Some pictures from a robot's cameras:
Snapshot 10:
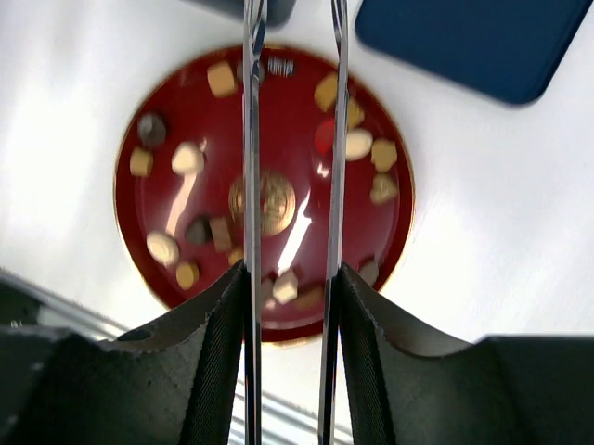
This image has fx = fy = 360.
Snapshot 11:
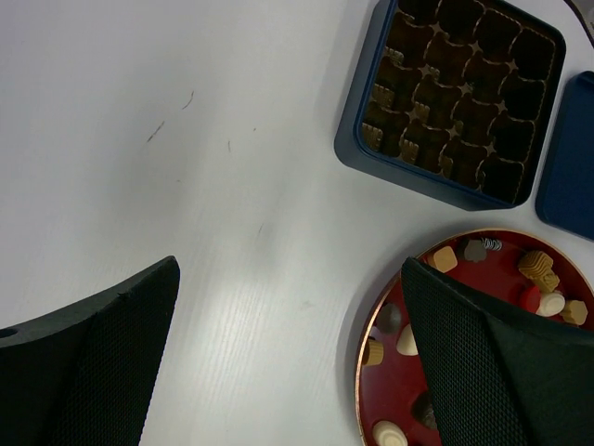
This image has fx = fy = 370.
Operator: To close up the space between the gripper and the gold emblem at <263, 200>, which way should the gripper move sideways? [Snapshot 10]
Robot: left
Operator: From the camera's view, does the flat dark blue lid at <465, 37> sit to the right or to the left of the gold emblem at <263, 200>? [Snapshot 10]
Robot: right
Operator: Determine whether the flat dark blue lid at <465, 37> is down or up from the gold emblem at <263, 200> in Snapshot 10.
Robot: up
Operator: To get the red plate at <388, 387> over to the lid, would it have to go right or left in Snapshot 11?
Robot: right
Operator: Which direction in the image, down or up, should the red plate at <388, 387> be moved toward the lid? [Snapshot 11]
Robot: up
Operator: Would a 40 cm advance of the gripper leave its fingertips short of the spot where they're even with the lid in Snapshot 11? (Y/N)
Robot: N
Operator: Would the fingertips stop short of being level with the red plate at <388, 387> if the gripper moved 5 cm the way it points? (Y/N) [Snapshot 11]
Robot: N
